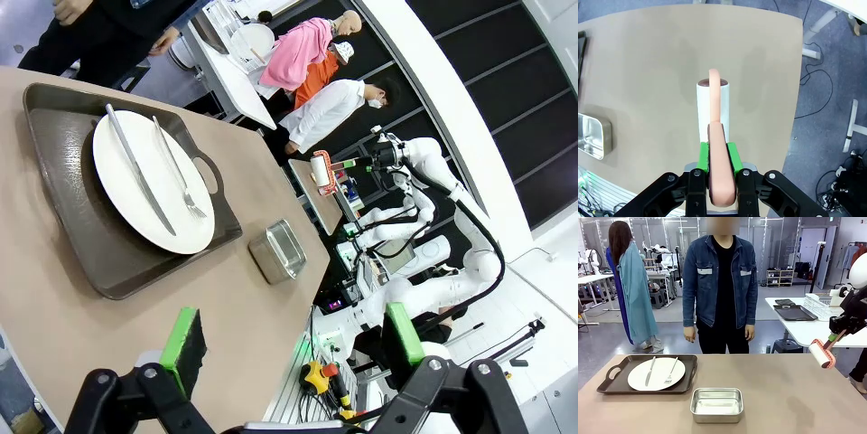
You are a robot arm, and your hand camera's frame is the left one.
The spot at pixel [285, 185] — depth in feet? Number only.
4.1
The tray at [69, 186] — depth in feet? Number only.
1.1
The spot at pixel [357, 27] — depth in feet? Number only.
6.4
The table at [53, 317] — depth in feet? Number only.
0.8
